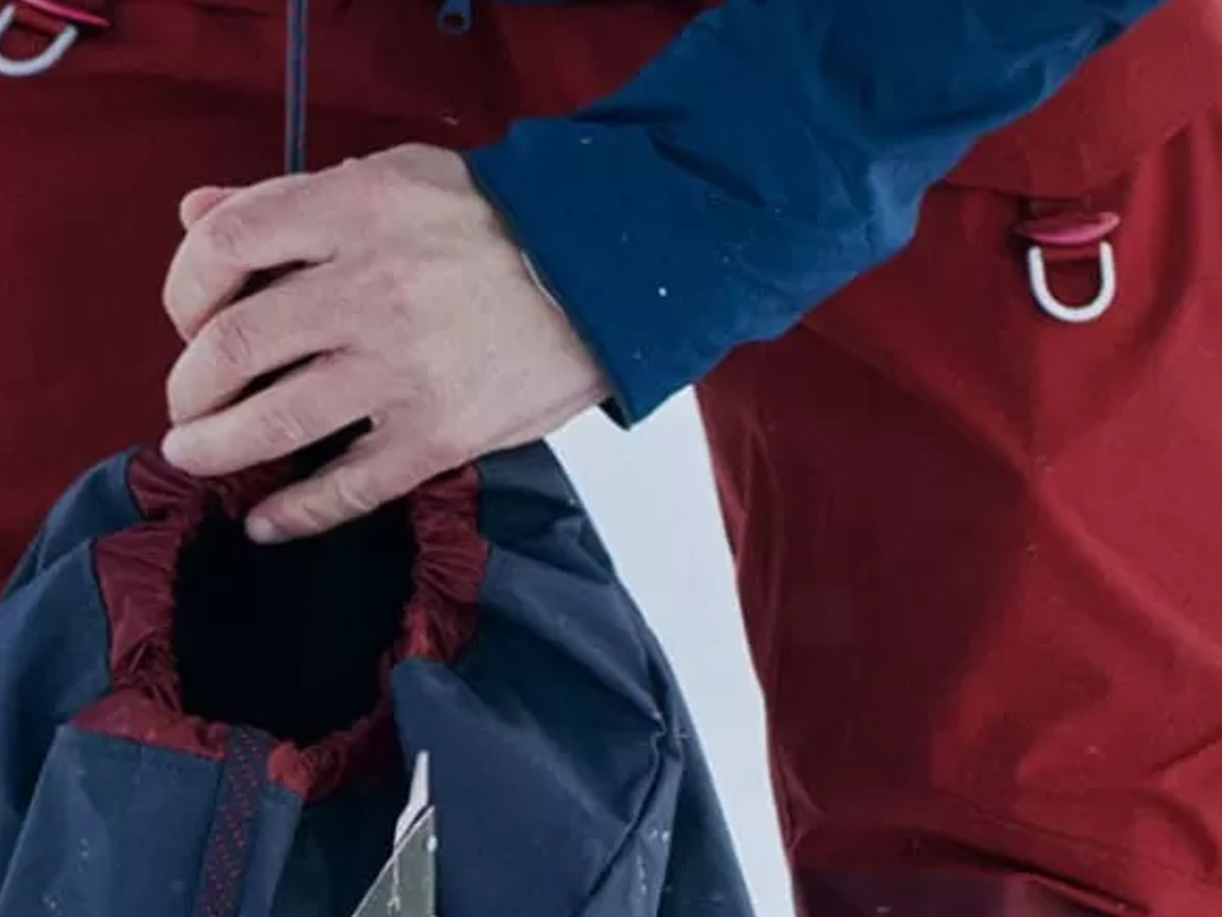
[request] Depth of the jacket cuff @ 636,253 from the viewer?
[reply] 156 cm
